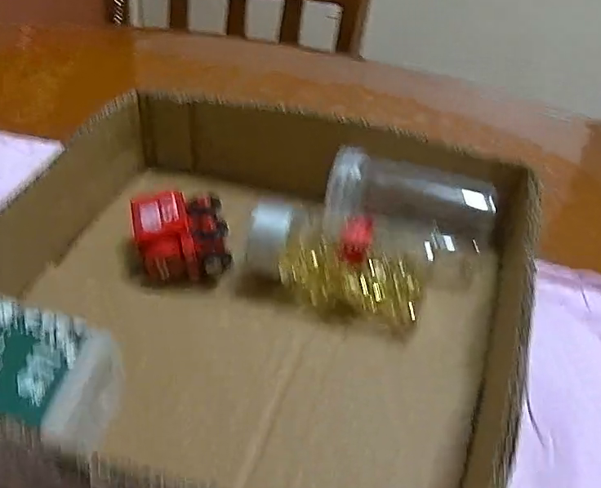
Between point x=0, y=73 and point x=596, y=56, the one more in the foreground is point x=0, y=73.
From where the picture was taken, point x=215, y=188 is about 40 centimetres away.
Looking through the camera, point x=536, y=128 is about 52 centimetres away.
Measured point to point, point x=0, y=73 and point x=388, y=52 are 173 centimetres apart.
